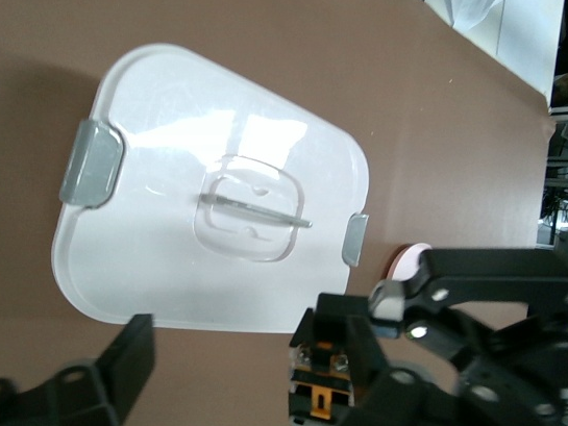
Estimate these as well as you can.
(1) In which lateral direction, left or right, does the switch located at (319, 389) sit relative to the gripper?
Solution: right
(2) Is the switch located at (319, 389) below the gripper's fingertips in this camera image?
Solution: yes
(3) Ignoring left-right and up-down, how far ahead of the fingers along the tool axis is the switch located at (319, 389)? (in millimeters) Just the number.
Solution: 18
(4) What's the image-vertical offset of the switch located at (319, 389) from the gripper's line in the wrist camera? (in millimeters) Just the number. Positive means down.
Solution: +30
